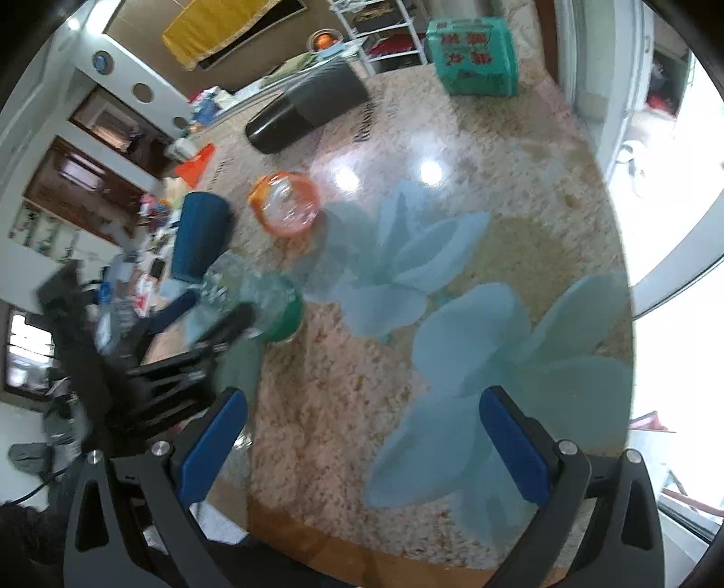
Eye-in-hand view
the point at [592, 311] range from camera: 6.1 in
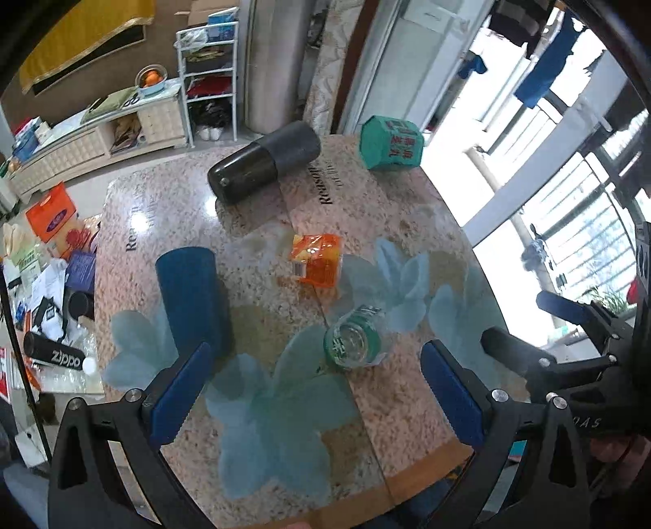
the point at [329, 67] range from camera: 41.5 in
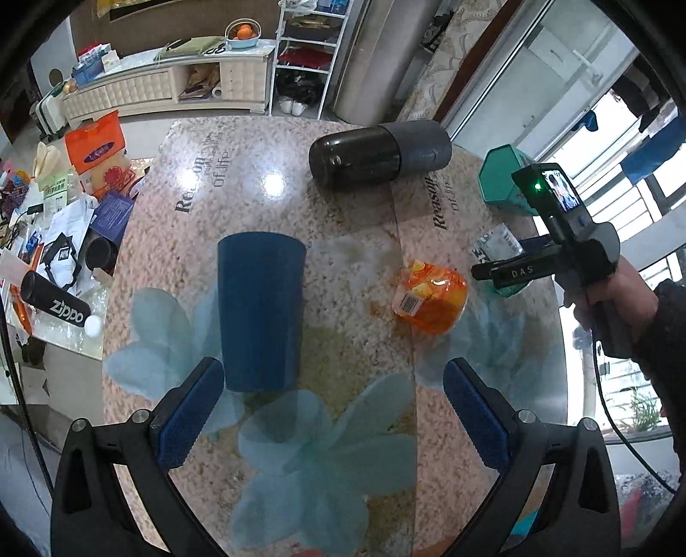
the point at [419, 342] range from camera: 10.4 in
